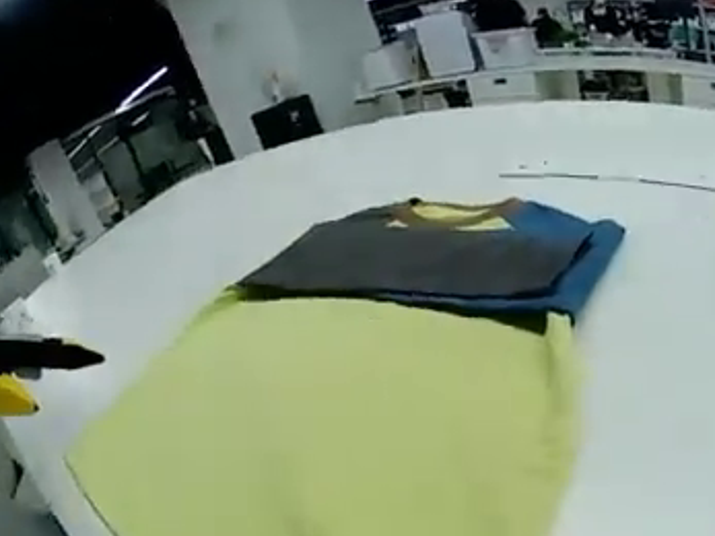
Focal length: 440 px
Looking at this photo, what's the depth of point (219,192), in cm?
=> Looks like 107.8cm.
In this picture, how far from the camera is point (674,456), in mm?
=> That's 140mm.
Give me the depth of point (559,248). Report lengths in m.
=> 0.296m, roughly.
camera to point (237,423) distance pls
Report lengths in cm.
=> It's about 26.4cm away.
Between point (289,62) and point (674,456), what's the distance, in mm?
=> Looks like 3008mm.
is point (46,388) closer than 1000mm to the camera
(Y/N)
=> Y
